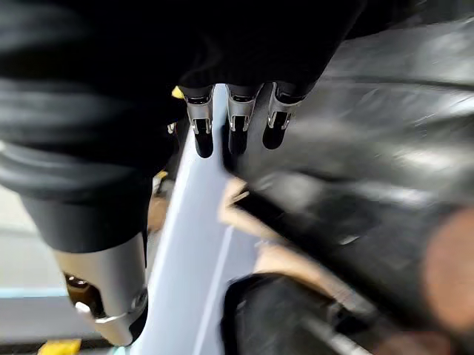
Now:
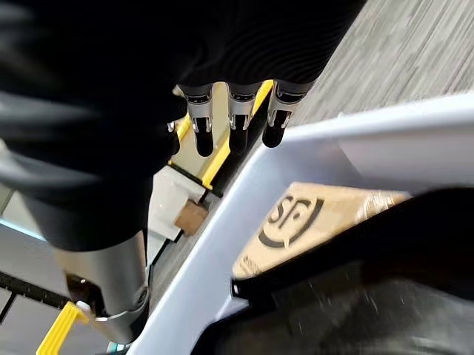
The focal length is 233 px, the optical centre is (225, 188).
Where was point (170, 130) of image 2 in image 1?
on the gripper
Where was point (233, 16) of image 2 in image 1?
on the gripper
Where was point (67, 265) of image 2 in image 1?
on the gripper
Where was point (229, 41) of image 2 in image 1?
on the gripper
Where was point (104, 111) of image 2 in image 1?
on the gripper
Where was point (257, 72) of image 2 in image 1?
on the gripper
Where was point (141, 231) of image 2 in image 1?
on the gripper
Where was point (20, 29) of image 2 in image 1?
on the gripper
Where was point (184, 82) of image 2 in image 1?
on the gripper
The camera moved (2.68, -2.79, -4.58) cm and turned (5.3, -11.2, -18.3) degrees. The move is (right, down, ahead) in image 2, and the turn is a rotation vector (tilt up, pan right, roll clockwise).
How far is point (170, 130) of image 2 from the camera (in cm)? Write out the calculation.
Same point in image 1: it moves with the camera, so can't triangulate
Depth ~ 6.8 cm
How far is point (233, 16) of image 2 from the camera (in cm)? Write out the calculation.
Same point in image 1: it moves with the camera, so can't triangulate
Depth ~ 5.6 cm
